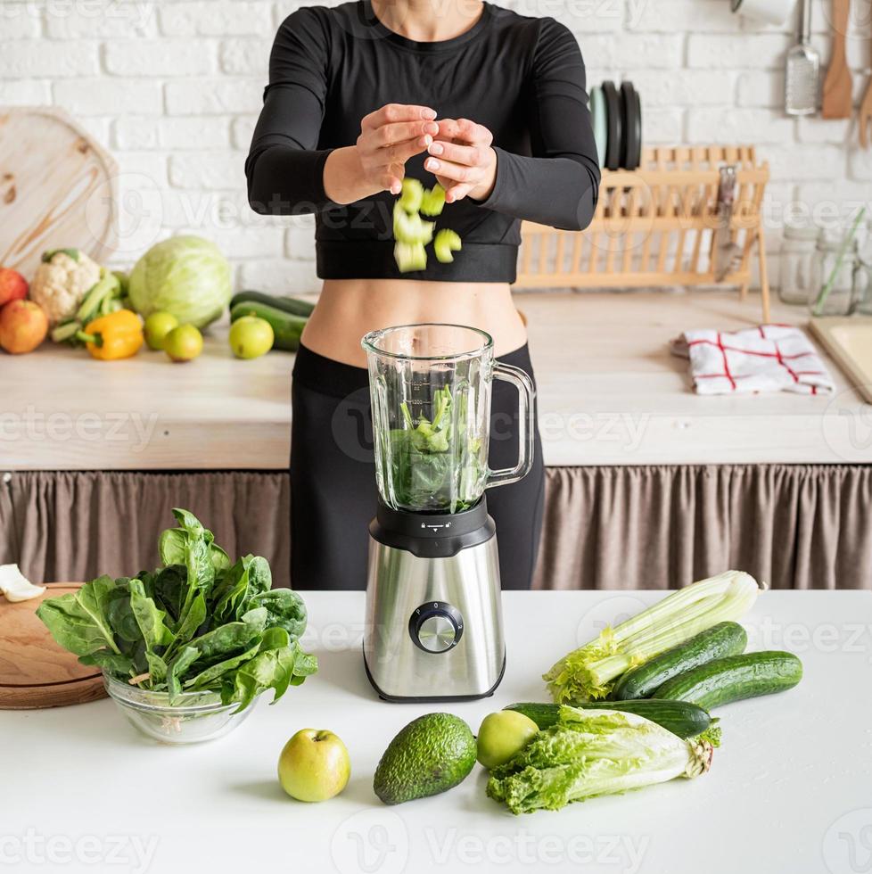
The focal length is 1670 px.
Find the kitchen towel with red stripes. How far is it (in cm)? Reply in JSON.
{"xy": [754, 360], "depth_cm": 269.7}
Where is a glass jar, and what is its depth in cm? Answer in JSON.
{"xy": [439, 415], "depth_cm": 166.2}
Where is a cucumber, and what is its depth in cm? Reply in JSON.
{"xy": [643, 707], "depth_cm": 158.3}
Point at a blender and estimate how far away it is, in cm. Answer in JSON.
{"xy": [437, 514], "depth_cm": 163.6}
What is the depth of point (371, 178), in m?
1.819
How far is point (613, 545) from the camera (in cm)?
263.4
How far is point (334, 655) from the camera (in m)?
1.772
